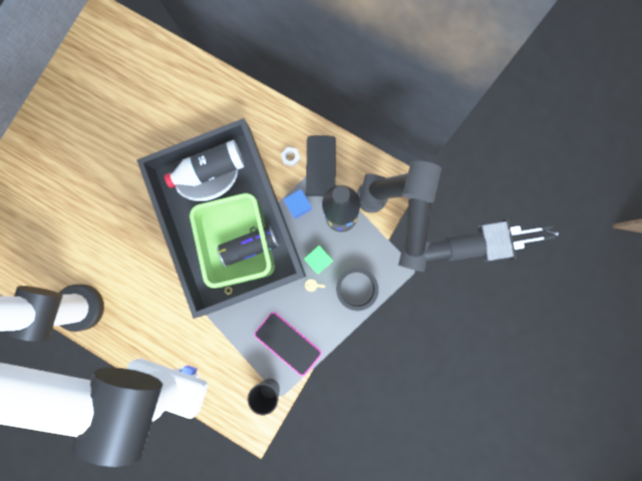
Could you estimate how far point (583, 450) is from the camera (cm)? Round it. approx. 184 centimetres
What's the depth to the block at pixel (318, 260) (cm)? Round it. approx. 109 centimetres
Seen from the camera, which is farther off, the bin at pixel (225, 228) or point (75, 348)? point (75, 348)
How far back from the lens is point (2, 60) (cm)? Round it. approx. 108 centimetres
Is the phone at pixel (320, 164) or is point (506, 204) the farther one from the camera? point (506, 204)
